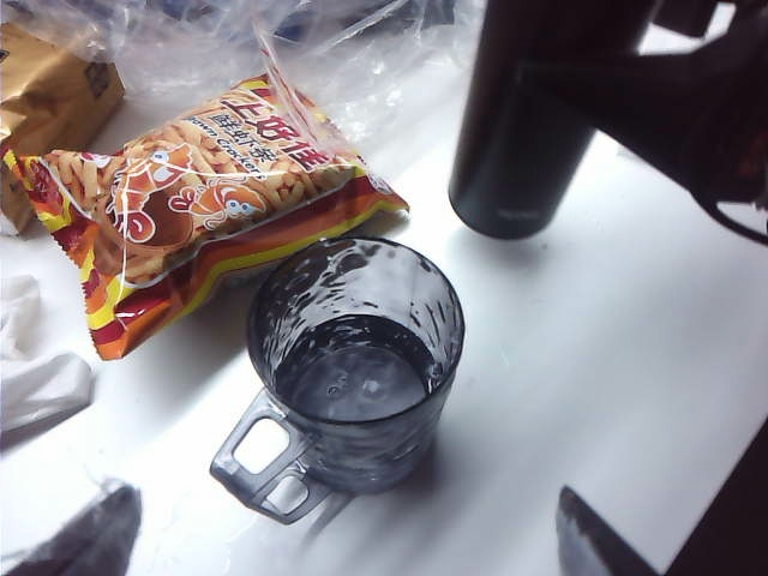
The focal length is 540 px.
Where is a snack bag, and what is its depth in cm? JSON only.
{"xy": [228, 189], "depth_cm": 26.7}
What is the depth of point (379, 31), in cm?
42.2
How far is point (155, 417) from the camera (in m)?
0.27
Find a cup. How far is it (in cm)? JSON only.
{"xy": [355, 321], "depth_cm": 25.6}
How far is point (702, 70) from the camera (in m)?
0.17
